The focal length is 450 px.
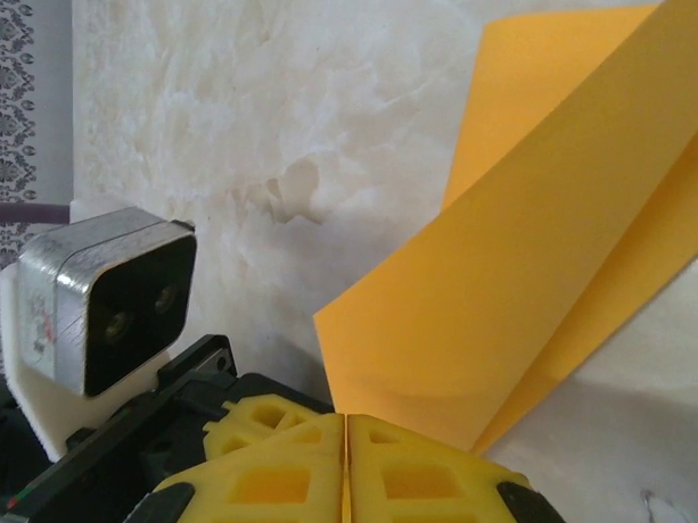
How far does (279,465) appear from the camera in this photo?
0.229 feet

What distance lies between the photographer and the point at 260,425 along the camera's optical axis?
140 millimetres

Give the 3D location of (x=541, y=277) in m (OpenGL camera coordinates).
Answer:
(0.046, -0.004, -0.107)

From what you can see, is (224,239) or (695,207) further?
(224,239)

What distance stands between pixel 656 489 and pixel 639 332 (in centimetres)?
3.3

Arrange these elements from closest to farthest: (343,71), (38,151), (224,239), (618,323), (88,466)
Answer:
(618,323)
(88,466)
(343,71)
(224,239)
(38,151)

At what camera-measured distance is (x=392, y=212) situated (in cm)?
15.1

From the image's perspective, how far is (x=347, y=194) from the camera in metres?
0.168

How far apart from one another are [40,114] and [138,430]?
24.90 inches

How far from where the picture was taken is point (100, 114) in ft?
1.488

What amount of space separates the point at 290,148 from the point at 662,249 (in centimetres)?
14.5

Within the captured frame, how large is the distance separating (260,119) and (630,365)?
18.0 cm

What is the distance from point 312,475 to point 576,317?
0.236ft

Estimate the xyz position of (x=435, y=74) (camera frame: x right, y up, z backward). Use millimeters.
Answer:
(26, 57, -136)

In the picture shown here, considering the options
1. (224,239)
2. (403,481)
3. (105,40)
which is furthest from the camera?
(105,40)

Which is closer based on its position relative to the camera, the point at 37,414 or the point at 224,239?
the point at 37,414

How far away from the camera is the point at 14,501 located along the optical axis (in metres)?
0.112

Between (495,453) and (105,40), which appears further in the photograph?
(105,40)

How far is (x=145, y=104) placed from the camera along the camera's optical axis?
345 millimetres

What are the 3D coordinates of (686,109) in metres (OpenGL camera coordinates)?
(0.065, 0.029, -0.087)

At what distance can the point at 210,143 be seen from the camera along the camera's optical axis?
0.258m

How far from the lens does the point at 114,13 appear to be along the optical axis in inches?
15.92

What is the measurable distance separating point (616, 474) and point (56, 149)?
28.42 inches
